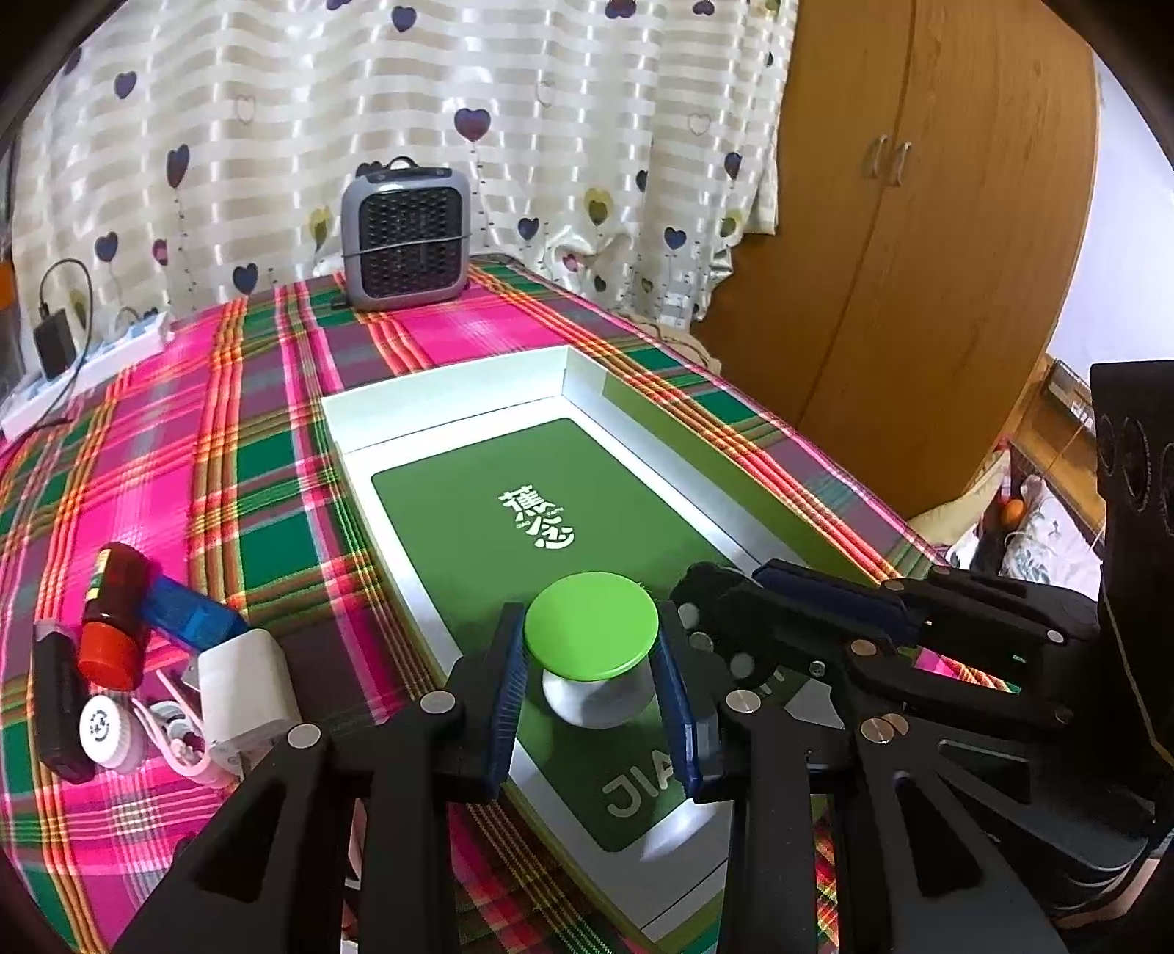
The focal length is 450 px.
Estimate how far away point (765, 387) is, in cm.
96.7
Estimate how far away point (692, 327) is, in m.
1.054
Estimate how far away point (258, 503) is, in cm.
17.9
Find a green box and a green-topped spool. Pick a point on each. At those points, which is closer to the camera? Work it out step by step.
Green box: pixel (456, 382), depth ≈ 22.5 cm
Green-topped spool: pixel (593, 638), depth ≈ 10.3 cm
Depths: 10.3 < 22.5
Answer: green-topped spool
